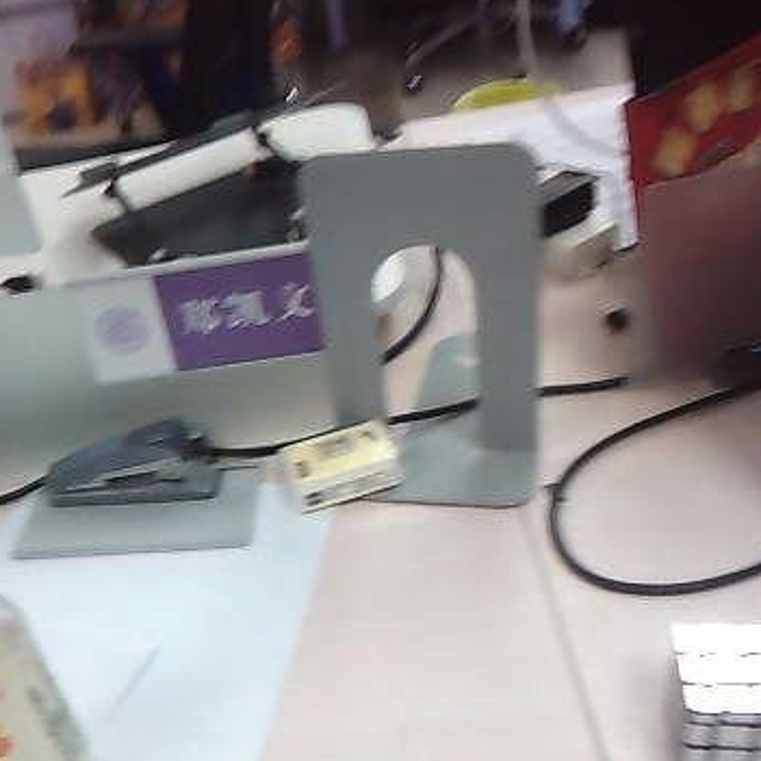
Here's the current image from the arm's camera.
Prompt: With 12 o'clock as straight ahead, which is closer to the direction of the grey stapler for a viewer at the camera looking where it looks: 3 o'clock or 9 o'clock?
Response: 9 o'clock

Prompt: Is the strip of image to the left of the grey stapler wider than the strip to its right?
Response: no

